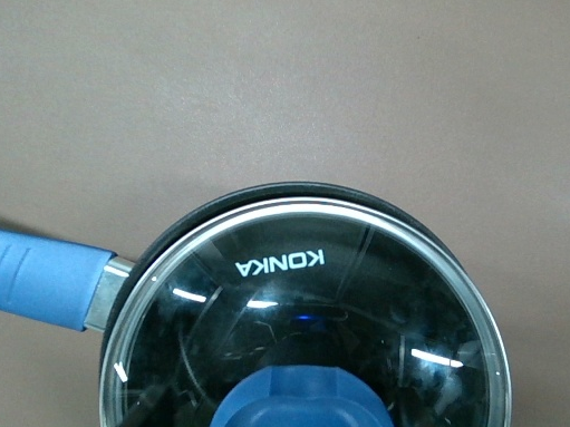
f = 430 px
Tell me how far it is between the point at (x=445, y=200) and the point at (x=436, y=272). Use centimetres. 10.6 cm
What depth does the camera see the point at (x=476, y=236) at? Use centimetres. 26.0 cm
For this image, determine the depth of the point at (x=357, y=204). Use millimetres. 167 mm
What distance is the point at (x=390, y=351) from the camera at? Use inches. 6.5 in
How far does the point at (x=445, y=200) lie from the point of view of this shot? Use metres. 0.260 m
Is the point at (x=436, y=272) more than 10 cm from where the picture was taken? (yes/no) yes
